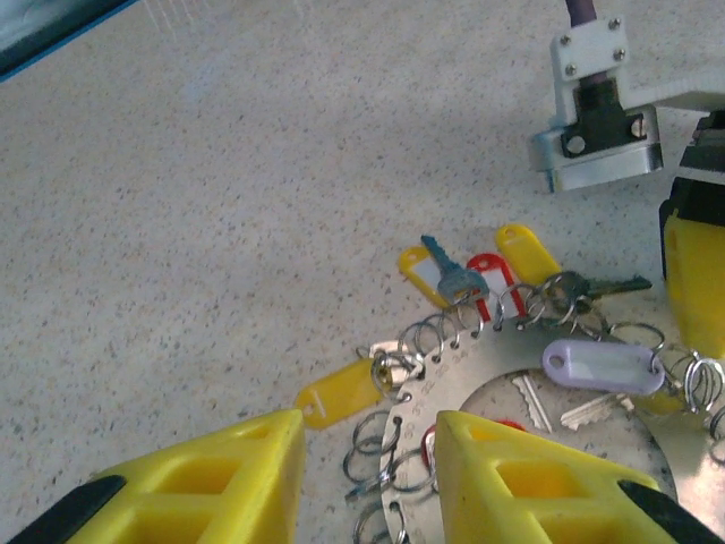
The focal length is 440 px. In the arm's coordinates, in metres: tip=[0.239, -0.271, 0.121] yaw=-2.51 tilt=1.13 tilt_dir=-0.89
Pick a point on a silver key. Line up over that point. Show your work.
Silver key: pixel (525, 384)
Spot straight below the gripper: (396, 516)
Offset right in the picture ≈ 0.061 m
Offset up in the picture ≈ 0.053 m
Picture right, in the arm's axes = (cos(yaw), sin(yaw)) = (cos(-2.51), sin(-2.51)) = (-0.807, -0.590)
Picture up, in the arm's axes = (-sin(yaw), cos(yaw)) = (0.590, -0.807)
Move = offset right · picture right + offset up · picture up = 0.061 · (-0.807, -0.590) + 0.053 · (0.590, -0.807) = (-0.018, -0.079) m
New position = tip + move = (0.239, -0.271) + (-0.018, -0.079) = (0.221, -0.350) m
Length of the move = √((-0.018)² + (-0.079)²) = 0.081 m
Lined up before the move (within 0.02 m)? 0.081 ≥ 0.02, so no
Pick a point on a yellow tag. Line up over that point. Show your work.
Yellow tag: pixel (529, 260)
Spot straight below the gripper: (396, 516)
Offset right in the picture ≈ 0.077 m
Offset up in the picture ≈ 0.122 m
Picture right, in the arm's axes = (cos(yaw), sin(yaw)) = (cos(-2.51), sin(-2.51)) = (-0.807, -0.590)
Picture up, in the arm's axes = (-sin(yaw), cos(yaw)) = (0.590, -0.807)
Move = offset right · picture right + offset up · picture up = 0.077 · (-0.807, -0.590) + 0.122 · (0.590, -0.807) = (0.010, -0.144) m
New position = tip + move = (0.239, -0.271) + (0.010, -0.144) = (0.249, -0.415) m
Length of the move = √(0.010² + (-0.144)²) = 0.144 m
Lined up before the move (within 0.02 m)? 0.144 ≥ 0.02, so no
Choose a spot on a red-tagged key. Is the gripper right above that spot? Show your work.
Red-tagged key: pixel (489, 265)
Spot straight below the gripper: (396, 516)
Offset right in the picture ≈ 0.056 m
Offset up in the picture ≈ 0.121 m
Picture right, in the arm's axes = (cos(yaw), sin(yaw)) = (cos(-2.51), sin(-2.51)) = (-0.807, -0.590)
Picture up, in the arm's axes = (-sin(yaw), cos(yaw)) = (0.590, -0.807)
Move = offset right · picture right + offset up · picture up = 0.056 · (-0.807, -0.590) + 0.121 · (0.590, -0.807) = (0.026, -0.131) m
New position = tip + move = (0.239, -0.271) + (0.026, -0.131) = (0.265, -0.402) m
Length of the move = √(0.026² + (-0.131)²) = 0.134 m
Lined up (within 0.02 m)? 0.134 ≥ 0.02, so no
